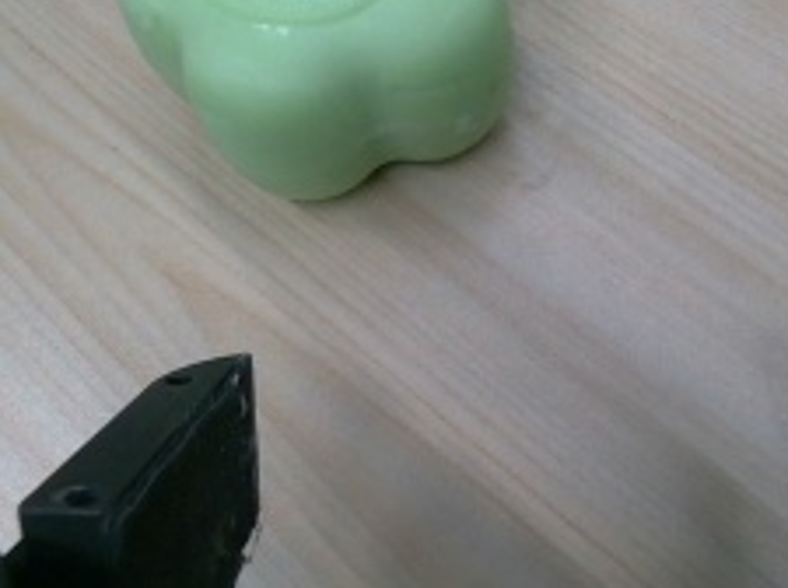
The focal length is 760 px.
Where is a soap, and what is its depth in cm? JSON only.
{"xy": [320, 29], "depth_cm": 10.9}
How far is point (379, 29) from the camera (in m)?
0.109
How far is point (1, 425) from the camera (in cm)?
13.1
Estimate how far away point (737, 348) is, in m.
0.126
